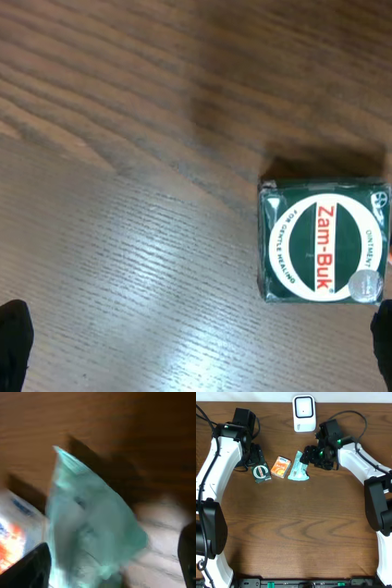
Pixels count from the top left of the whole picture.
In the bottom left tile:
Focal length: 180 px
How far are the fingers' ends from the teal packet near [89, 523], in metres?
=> 0.025 m
